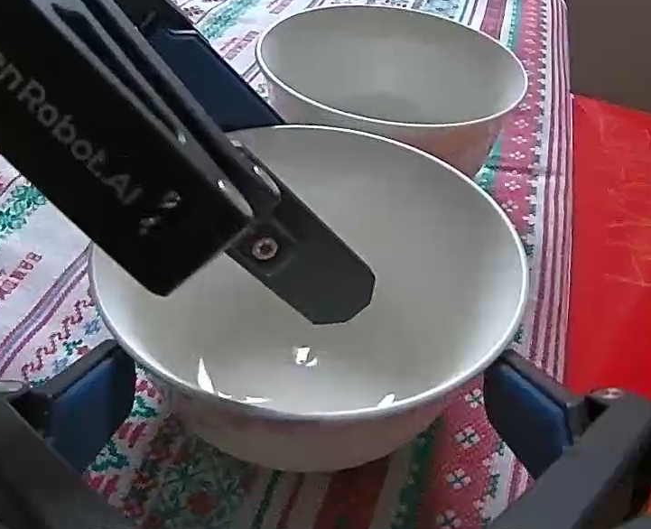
The point at 614,255 vs the point at 172,349: is the first one farther from the camera? (yes/no)
Answer:
Yes
Depth to the point at 171,525, please. (in centimeters) Digits only.
Answer:
16.6
Tell me which of the point at 43,22 and the point at 271,214 sits nearer to the lens.
Answer:
point at 43,22
Is the camera more than 27 centimetres away from the point at 293,351? (yes/no)
Answer:
No
What's the depth of the point at 274,259 in this frame (centimeters)? Digits only.
Answer:
13.3
